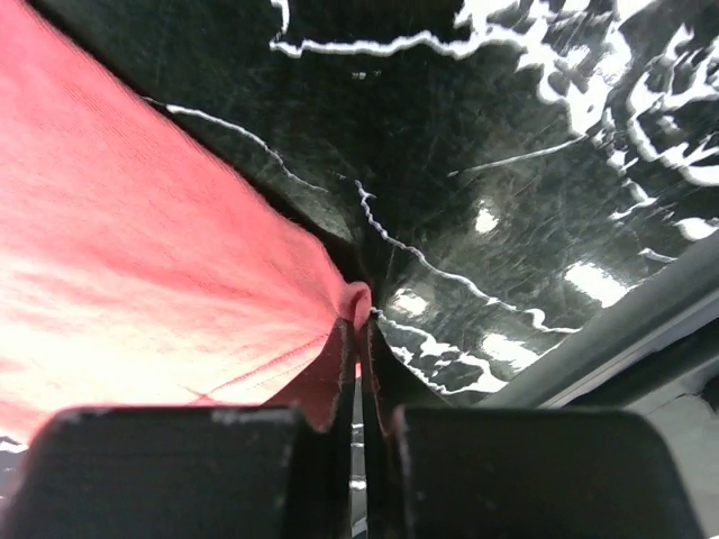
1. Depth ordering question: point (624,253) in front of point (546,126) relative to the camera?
Nope.
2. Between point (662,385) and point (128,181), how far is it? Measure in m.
0.189 m.
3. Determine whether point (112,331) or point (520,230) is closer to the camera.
Point (520,230).
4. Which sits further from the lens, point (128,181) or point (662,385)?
Point (662,385).
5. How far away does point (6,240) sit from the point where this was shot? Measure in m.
0.137 m.
